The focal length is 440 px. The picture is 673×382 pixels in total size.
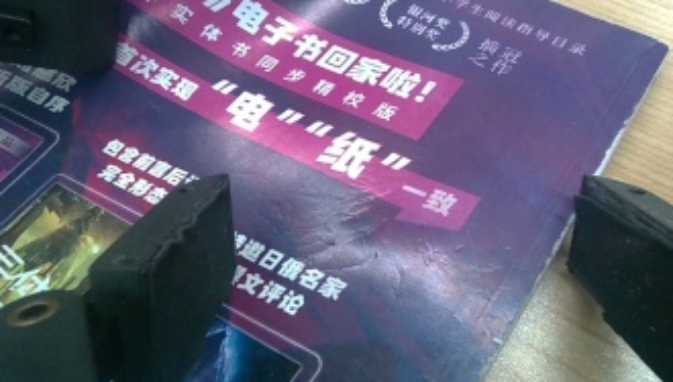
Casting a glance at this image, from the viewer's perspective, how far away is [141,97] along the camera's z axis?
132 millimetres

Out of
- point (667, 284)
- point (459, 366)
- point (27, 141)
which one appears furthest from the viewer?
point (27, 141)

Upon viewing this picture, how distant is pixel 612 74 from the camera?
114mm

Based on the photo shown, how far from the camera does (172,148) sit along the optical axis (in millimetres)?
122

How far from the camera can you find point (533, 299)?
0.323 ft

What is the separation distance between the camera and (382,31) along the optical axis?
131 millimetres

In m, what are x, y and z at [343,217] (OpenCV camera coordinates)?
(0.002, 0.006, 0.106)

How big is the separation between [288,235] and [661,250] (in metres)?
0.07

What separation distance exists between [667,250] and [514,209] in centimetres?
3.9

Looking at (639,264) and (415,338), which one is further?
(415,338)

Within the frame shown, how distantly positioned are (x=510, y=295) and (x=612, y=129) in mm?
51

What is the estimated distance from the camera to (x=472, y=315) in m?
0.09

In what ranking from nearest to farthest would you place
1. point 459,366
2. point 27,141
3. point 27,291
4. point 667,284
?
1. point 667,284
2. point 459,366
3. point 27,291
4. point 27,141

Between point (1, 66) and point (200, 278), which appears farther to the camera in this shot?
point (1, 66)

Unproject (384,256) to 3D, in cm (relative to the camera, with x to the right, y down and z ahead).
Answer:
(1.1, 1.5, 10.0)

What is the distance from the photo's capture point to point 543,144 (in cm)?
10.7

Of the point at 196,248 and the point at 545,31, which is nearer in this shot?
the point at 196,248

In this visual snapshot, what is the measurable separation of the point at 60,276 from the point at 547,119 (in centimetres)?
12.6

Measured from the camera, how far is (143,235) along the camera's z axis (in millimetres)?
67

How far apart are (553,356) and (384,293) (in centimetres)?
3.8

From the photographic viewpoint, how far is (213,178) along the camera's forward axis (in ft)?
0.29

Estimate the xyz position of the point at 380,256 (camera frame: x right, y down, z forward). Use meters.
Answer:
(0.010, 0.015, 0.101)

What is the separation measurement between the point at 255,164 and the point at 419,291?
2.06 inches
